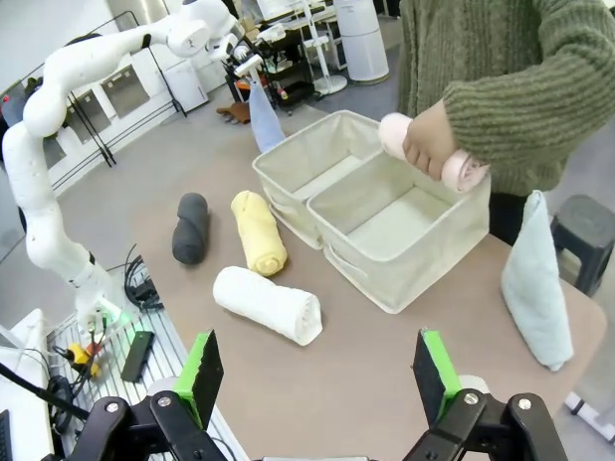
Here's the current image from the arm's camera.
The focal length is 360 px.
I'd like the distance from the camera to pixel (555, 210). 1.67 m
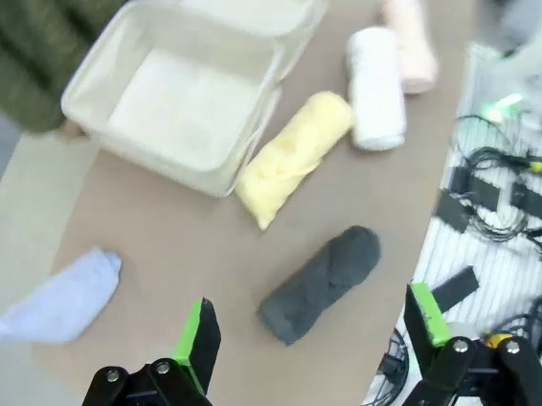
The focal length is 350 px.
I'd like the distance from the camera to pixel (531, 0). 1.34 m
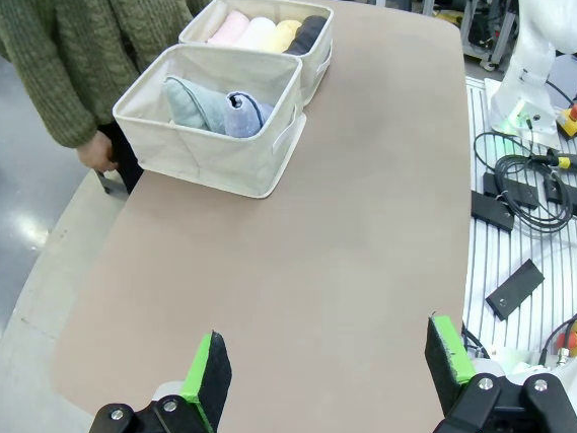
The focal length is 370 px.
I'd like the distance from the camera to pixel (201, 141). 0.53 m
